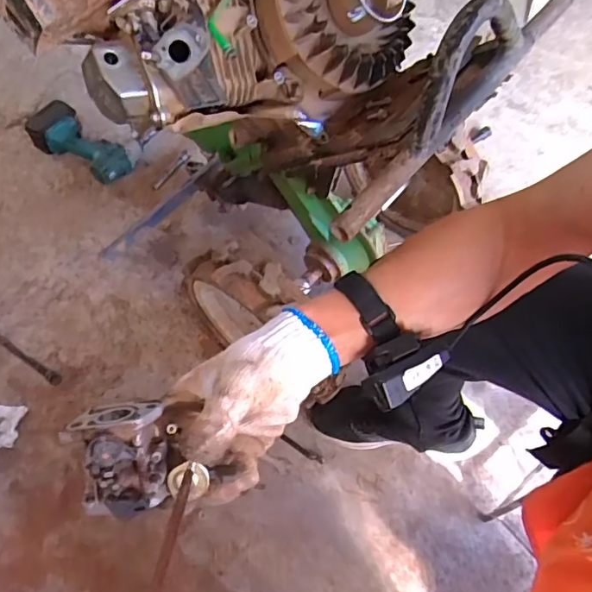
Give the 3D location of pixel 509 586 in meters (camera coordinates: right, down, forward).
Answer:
(0.325, 0.442, 0.771)

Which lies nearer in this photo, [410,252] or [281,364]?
[281,364]

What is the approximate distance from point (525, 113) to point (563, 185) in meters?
1.048

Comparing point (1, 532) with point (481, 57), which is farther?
point (1, 532)

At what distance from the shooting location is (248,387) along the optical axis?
351 mm

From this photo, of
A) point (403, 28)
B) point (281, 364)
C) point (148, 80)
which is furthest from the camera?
point (403, 28)

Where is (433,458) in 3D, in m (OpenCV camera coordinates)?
(0.235, 0.277, 0.869)

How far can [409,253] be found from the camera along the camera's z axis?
426 millimetres

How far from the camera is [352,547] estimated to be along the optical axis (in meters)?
0.809

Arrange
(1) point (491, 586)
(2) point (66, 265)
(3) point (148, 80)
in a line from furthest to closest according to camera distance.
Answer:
(2) point (66, 265) → (1) point (491, 586) → (3) point (148, 80)

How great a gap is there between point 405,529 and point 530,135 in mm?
972

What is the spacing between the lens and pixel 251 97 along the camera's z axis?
1.854ft

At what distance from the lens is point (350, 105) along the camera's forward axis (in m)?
0.605

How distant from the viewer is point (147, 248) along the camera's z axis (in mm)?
1154

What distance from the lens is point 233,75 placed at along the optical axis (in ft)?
1.774

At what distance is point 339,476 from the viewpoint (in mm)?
868

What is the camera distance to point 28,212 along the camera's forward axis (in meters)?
1.206

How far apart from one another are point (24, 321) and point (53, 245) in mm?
188

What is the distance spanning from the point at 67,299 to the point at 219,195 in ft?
1.271

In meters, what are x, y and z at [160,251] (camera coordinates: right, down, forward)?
(-0.304, -0.099, 1.161)

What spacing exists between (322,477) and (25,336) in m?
0.651

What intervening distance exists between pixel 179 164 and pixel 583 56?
3.754 feet
